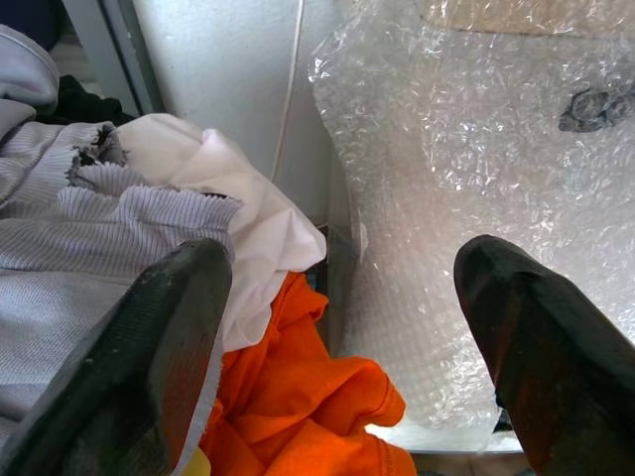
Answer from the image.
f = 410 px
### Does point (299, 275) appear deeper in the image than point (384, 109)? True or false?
True

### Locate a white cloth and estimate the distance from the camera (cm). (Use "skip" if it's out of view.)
(249, 239), 23 cm

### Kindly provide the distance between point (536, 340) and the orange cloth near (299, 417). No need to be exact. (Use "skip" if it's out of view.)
15 cm

